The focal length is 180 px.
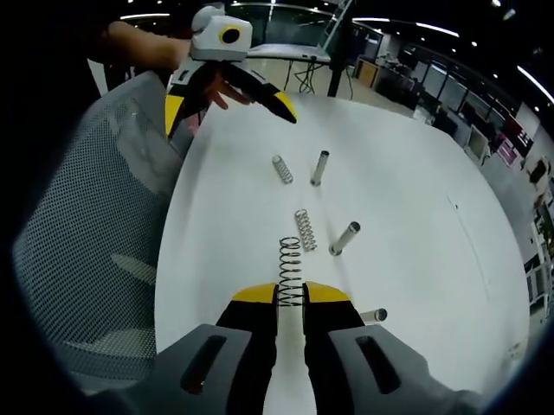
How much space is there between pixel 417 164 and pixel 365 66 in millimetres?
5198

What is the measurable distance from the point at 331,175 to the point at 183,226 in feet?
0.775

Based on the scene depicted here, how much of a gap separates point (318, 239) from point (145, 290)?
0.761ft

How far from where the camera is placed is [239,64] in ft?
0.629

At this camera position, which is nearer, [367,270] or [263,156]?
[367,270]

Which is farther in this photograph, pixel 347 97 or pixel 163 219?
pixel 347 97

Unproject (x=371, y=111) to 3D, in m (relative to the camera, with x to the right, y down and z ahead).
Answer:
(0.322, -0.346, 0.561)

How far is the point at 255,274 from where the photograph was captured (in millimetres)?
183

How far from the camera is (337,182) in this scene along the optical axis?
0.285 metres

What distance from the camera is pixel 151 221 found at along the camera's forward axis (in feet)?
0.682

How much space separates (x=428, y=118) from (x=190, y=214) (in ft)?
17.990

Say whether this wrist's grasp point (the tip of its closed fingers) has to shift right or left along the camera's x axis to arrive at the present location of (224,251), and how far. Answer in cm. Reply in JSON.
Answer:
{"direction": "left", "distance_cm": 7.2}

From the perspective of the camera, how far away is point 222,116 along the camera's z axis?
15.18 inches

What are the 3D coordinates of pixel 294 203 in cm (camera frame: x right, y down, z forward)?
(1.4, -0.1, 24.9)

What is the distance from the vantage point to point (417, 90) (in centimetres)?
319.6

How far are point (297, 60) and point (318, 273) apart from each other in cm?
51.9

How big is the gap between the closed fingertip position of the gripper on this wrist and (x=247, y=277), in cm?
7.1

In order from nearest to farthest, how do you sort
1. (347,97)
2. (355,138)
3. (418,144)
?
(355,138) → (418,144) → (347,97)

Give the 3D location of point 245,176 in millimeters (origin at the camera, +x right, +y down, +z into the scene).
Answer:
(-59, -42, 269)

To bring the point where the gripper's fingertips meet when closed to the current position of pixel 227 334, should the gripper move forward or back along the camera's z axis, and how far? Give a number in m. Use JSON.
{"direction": "back", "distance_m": 0.074}

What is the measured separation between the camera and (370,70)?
358.4 centimetres

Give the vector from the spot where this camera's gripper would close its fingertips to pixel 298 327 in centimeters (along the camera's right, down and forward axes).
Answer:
(1.0, 6.1, 2.8)

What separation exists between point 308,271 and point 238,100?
256 millimetres

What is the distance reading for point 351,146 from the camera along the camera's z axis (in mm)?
364

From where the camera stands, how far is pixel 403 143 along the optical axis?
440mm

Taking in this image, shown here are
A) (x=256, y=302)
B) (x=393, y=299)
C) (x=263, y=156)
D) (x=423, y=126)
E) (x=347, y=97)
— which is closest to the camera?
(x=256, y=302)
